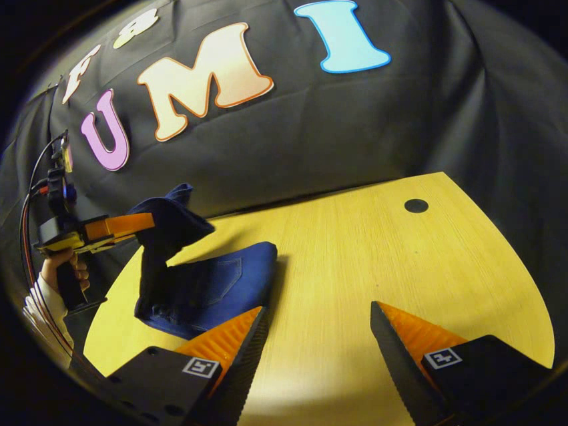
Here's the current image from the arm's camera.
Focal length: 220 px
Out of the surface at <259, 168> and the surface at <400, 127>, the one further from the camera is the surface at <259, 168>.
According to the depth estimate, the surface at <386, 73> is 35.5 centimetres from the camera.
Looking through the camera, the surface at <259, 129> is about 48.2 centimetres away.
